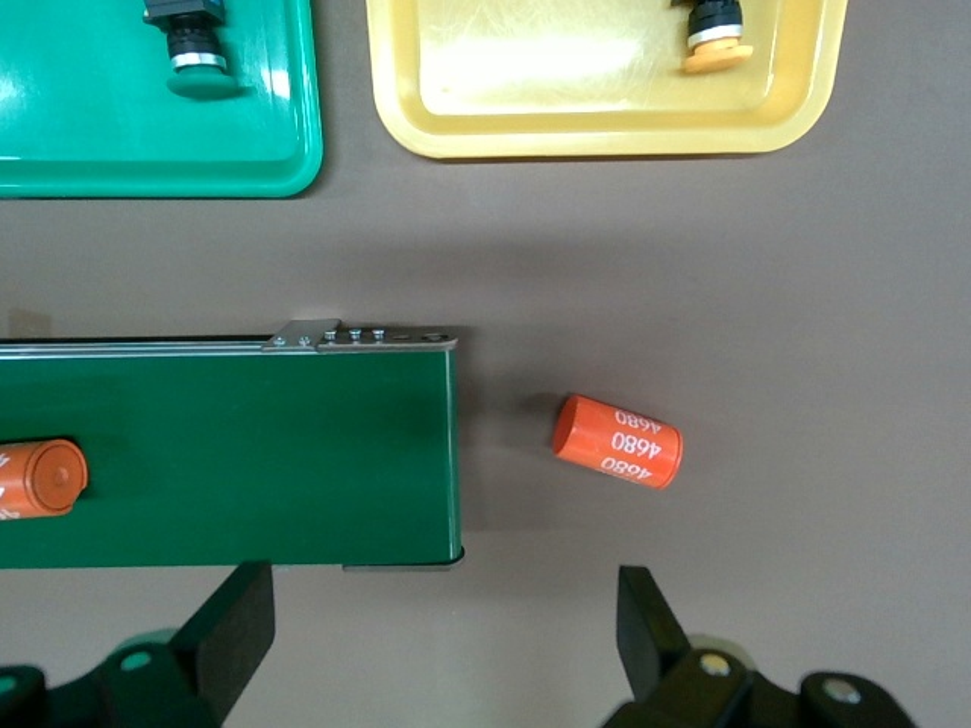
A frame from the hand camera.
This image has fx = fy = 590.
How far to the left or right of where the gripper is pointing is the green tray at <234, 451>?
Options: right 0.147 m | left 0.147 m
left 0.147 m

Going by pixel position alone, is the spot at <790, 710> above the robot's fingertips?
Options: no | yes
no

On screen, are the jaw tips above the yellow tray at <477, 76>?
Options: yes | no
no

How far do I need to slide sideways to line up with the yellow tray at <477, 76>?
Right 0.005 m.

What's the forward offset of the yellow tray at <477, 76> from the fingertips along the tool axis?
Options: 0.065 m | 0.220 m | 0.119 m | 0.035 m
0.220 m

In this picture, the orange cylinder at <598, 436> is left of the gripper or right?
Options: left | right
right

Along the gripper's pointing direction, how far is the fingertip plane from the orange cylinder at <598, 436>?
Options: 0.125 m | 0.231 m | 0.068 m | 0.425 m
0.231 m

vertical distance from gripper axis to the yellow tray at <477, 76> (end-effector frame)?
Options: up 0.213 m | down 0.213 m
up 0.213 m

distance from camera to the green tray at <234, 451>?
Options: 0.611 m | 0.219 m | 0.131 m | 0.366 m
0.366 m

